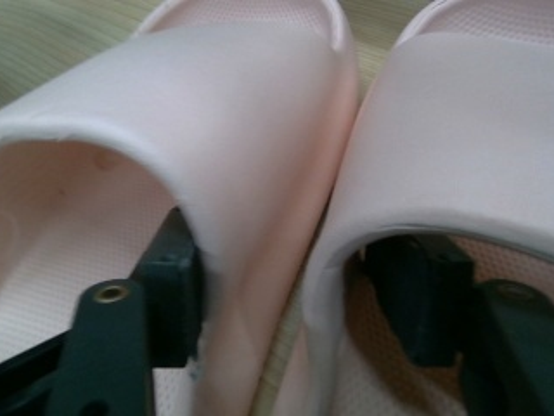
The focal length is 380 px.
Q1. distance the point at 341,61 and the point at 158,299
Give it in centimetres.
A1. 12.4 cm

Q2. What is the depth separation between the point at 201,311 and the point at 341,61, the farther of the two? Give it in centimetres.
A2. 7.4 cm

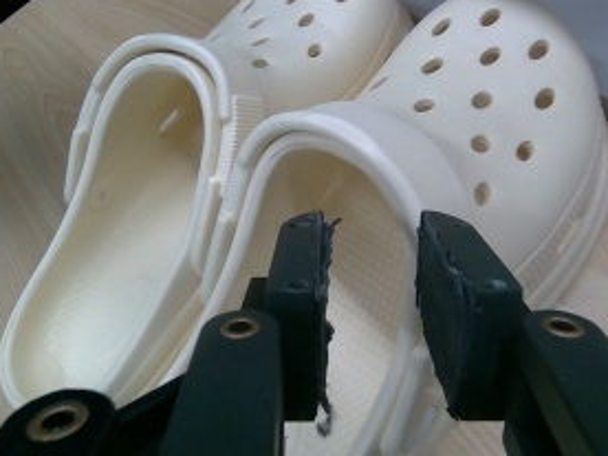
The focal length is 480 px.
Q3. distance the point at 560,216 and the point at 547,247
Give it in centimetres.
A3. 1.1 cm

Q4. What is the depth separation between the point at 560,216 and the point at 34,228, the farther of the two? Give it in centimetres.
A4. 15.6 cm

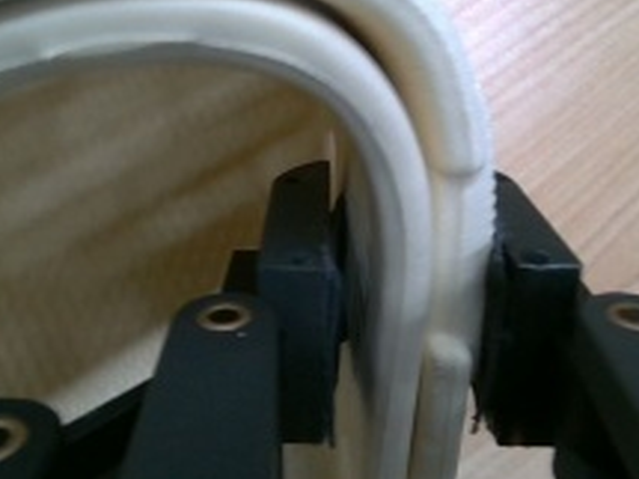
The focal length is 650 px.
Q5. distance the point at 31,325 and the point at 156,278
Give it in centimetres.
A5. 2.8 cm

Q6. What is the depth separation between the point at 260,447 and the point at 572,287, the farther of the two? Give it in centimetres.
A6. 2.2 cm

